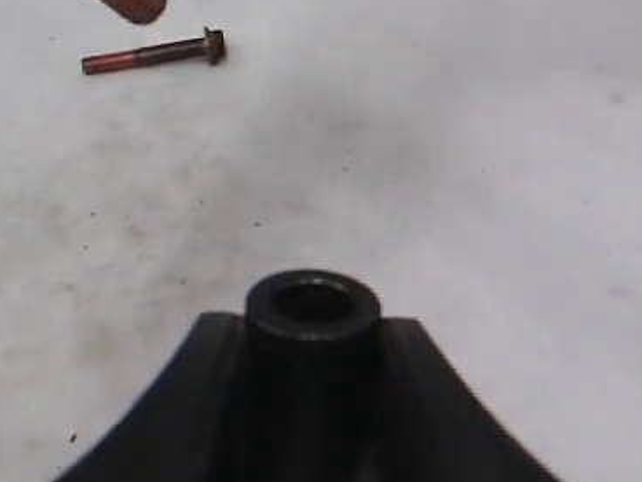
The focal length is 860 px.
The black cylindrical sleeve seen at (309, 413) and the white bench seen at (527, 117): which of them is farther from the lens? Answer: The white bench
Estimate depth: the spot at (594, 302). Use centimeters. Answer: 33.1 cm
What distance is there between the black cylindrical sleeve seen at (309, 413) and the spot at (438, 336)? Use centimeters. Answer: 21.9 cm
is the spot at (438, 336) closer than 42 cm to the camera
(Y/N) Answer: Y
